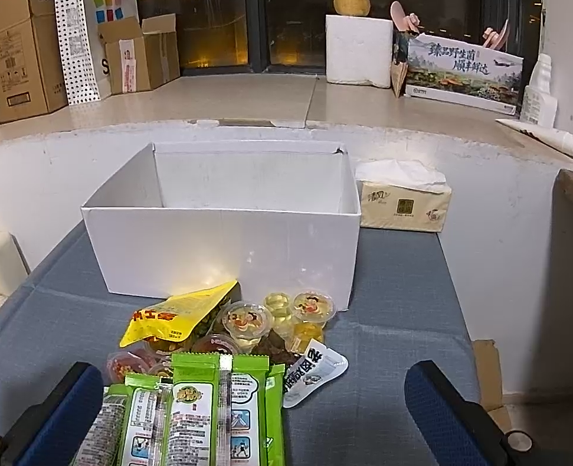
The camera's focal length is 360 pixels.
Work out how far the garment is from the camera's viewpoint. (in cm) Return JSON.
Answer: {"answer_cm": null}
distance camera the open white box @ (222,240)
(in cm) Return JSON.
Answer: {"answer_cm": 34.3}
How far is the yellow pouch from where the picture was taken? (in cm) Return JSON.
Answer: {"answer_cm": 27.8}
Point to a small white sachet, then give the depth in cm. Return JSON.
Answer: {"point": [310, 372], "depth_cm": 30.2}
Give the depth of the tissue pack relative to the camera. (in cm) Return JSON.
Answer: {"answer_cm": 49.7}
Of the two, the spot at pixel (179,233) and the spot at pixel (150,459), which one is farther back? Return JSON.
Answer: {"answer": "spot at pixel (179,233)"}
Can you tell how far the spot at pixel (35,240) is from the camera? (in cm) Return JSON.
Answer: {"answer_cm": 76.3}
